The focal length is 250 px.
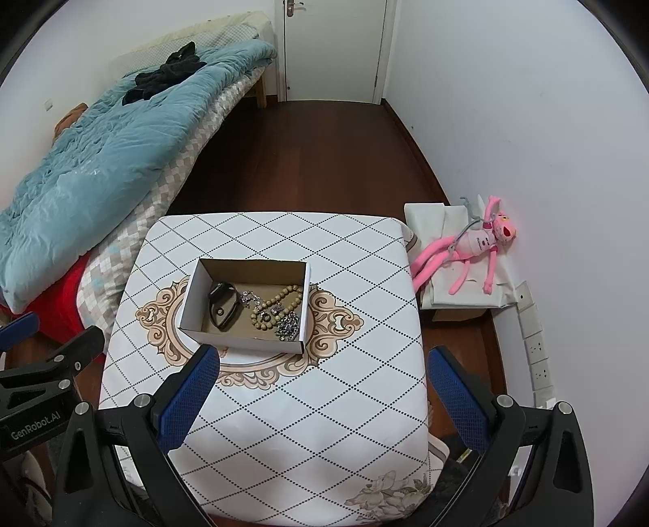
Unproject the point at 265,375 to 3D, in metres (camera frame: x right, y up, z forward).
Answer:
(-0.083, -0.146, 0.339)

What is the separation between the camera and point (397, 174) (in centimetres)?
129.4

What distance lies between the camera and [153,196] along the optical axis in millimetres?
527

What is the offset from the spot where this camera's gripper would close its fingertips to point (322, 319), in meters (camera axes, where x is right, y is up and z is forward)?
(-0.001, -0.032, 0.259)

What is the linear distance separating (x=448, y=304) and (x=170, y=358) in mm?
707

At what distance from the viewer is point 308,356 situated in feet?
1.174

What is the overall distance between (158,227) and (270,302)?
0.341 m

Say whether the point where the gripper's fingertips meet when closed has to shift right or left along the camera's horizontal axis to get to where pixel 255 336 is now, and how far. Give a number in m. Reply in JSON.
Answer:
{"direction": "left", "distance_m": 0.103}

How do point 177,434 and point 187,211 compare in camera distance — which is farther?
point 187,211

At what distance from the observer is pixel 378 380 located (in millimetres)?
342

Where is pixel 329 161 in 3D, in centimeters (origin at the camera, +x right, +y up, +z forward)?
(4.1, 64.5, 131.7)

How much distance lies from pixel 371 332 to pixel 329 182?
101.6 cm

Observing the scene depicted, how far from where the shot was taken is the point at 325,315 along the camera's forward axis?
1.287 ft

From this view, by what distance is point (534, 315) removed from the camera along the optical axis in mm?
545

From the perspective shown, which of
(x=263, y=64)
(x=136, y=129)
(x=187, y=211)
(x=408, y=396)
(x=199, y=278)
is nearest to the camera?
(x=408, y=396)

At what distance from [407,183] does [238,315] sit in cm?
120.4

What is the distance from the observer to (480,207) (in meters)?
0.753

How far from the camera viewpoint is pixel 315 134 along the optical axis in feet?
4.873

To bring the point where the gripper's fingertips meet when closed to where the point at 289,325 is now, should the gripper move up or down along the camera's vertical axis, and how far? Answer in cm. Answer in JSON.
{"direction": "down", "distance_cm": 3.9}

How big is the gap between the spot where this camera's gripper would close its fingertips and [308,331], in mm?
255

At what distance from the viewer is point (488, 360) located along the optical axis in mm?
758

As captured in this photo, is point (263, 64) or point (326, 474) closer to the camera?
point (326, 474)

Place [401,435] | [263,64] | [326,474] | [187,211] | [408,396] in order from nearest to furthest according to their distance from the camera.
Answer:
[326,474]
[401,435]
[408,396]
[187,211]
[263,64]

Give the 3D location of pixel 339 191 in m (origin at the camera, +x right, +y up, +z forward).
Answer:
(0.086, 0.412, 1.184)

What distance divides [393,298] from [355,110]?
1968 millimetres

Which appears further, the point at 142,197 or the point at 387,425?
the point at 142,197

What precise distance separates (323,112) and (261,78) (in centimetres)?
60.2
